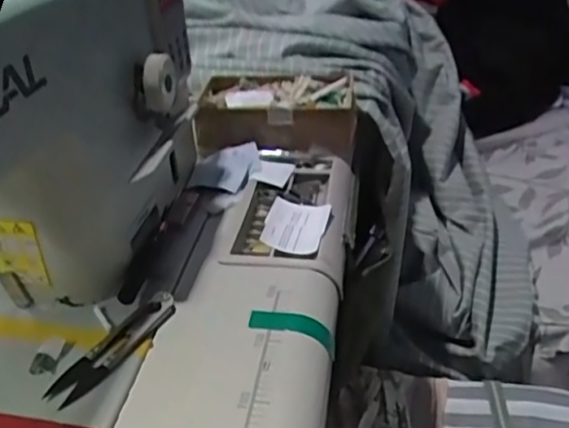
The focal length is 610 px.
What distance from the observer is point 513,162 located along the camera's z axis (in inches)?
41.84

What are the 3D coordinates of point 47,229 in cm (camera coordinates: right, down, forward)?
(-15.5, 1.0, 39.9)

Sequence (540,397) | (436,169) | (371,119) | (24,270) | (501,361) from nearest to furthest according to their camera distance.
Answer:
(24,270) < (371,119) < (540,397) < (501,361) < (436,169)

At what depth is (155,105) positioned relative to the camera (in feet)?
1.410

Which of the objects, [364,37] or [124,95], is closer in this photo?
[124,95]

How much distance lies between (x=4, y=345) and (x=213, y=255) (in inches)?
6.17

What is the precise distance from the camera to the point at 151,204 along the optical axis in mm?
482

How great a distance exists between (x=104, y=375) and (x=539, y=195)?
2.647 ft

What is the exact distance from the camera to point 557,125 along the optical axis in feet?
3.537

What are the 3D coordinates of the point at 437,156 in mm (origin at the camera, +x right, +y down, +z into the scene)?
(226, -85, 902)

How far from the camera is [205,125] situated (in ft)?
1.963

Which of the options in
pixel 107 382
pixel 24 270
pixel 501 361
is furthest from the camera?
pixel 501 361

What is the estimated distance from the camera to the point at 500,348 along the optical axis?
0.809m

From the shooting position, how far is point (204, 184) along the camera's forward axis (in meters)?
0.546

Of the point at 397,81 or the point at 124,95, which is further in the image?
the point at 397,81

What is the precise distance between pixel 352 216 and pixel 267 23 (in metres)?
0.357

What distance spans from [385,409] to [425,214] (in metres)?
0.292

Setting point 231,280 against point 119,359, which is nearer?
point 119,359

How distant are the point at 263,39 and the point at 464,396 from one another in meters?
0.506

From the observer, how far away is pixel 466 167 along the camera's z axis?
3.111 ft

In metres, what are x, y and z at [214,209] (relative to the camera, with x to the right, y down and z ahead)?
(-0.061, -0.004, 0.530)

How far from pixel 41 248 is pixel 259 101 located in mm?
288

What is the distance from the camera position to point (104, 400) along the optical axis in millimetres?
361
